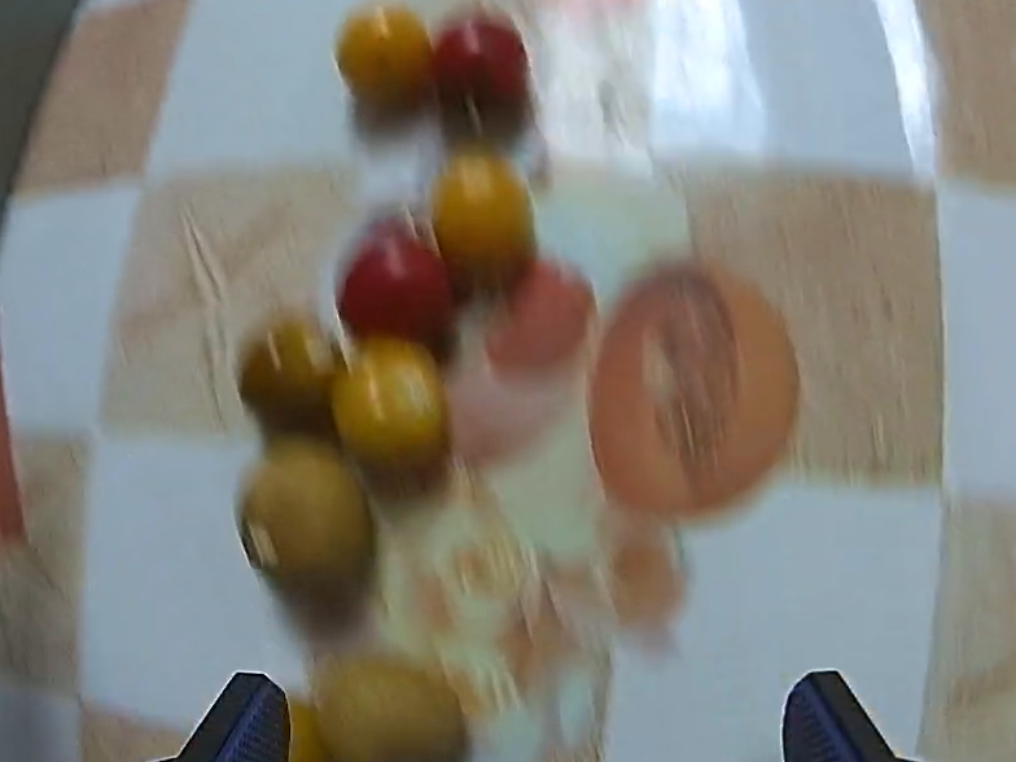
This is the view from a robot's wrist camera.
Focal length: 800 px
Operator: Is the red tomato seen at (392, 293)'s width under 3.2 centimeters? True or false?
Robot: True
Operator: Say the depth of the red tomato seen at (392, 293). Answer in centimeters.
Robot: It's about 14.6 centimeters away.
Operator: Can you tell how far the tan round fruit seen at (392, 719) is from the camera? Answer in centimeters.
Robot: 13.8 centimeters, roughly.
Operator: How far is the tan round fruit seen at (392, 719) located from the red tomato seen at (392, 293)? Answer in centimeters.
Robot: They're about 7.9 centimeters apart.
